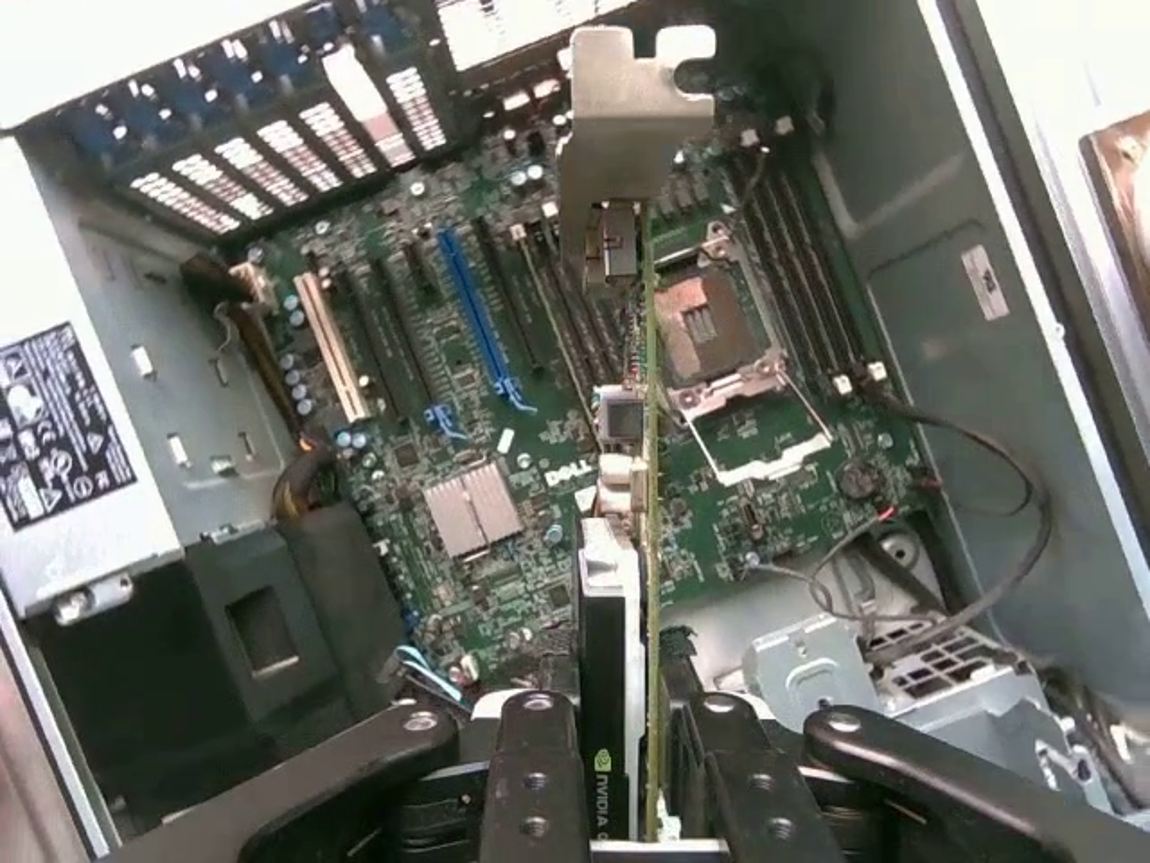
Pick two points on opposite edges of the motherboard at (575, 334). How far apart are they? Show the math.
Actual size ≈ 28.7 cm
Edge pixels: (490, 133), (687, 598)
Size in pixels = √((687 − 490)² + (598 − 133)²) = 505 px
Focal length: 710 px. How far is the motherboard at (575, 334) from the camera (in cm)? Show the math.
Depth = focal length × actual size ÷ size in pixels = 710 × 28.7 ÷ 505 = 40.4 cm
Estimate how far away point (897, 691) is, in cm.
34.5
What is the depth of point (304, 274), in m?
0.400
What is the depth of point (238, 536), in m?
0.277
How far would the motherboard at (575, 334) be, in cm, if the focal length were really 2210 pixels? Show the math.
Depth = focal length × actual size ÷ size in pixels = 2210 × 28.7 ÷ 505 = 125.6 cm
